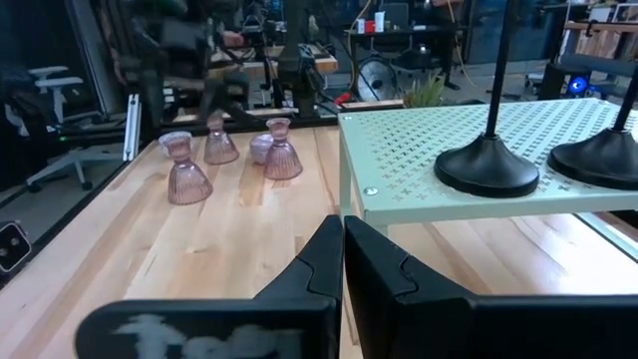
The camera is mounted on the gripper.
depth of the surface at x=51, y=117
Roughly is fine. 72 centimeters.
Need to know the nearer one: the surface at x=563, y=26 or the surface at x=72, y=334. The surface at x=72, y=334.
Please tell me the depth of the surface at x=155, y=166 as seen from the camera. Roughly is fine. 62 centimeters.
